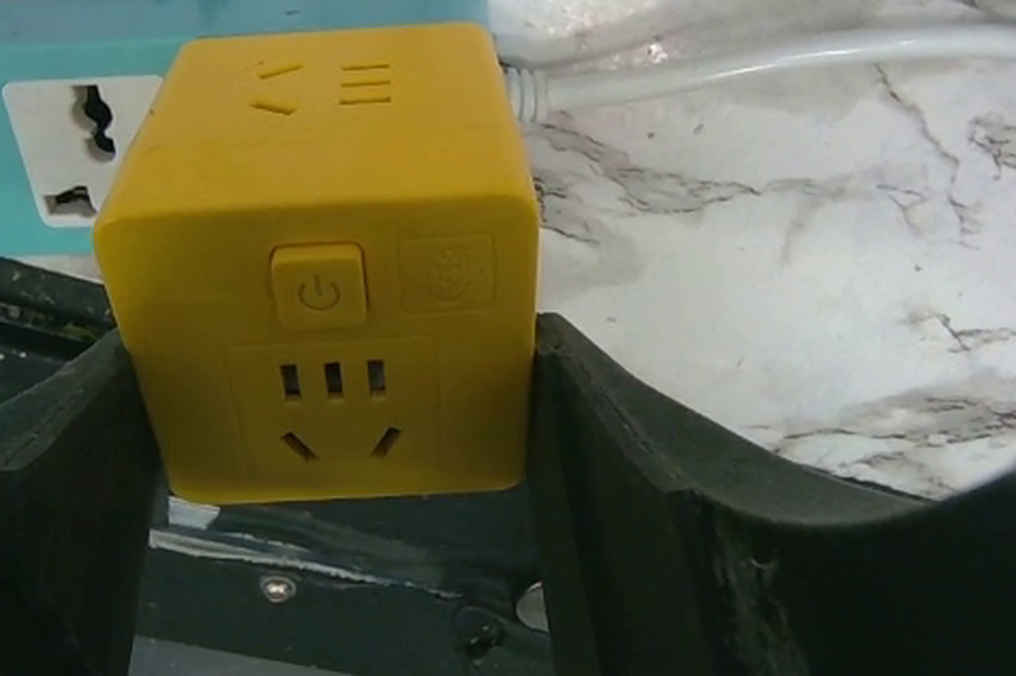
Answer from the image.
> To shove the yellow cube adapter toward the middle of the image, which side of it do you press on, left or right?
left
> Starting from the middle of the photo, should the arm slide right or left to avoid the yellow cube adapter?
right
